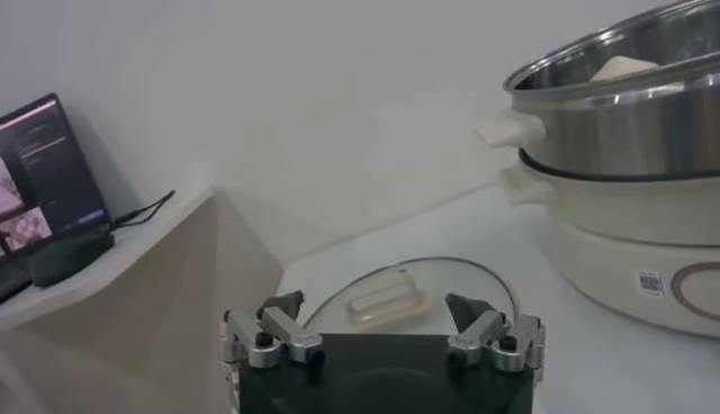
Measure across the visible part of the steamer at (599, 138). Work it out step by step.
Real span ~ 29.1 cm
Endpoints: (599, 30), (599, 303)
Span in the image = 303 - 30 = 273 px
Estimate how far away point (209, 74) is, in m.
0.633
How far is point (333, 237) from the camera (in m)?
0.737
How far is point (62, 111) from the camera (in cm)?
62.9
